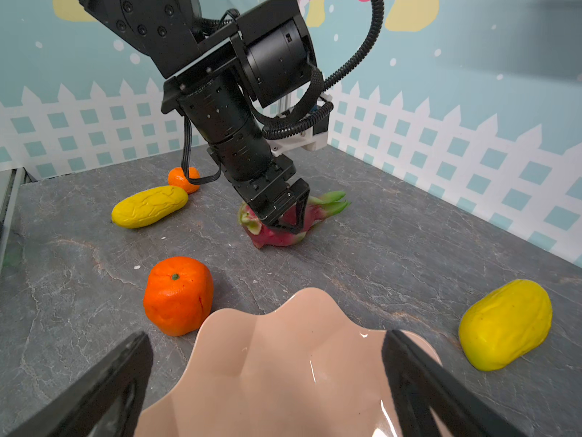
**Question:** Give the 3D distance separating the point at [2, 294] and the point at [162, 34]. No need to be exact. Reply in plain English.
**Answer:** Measured point to point, the point at [2, 294] and the point at [162, 34] are 36 cm apart.

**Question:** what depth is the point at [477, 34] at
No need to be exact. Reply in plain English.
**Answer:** The point at [477, 34] lies at roughly 45 cm from the camera.

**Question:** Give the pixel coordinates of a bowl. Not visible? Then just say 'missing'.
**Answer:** [301, 293]

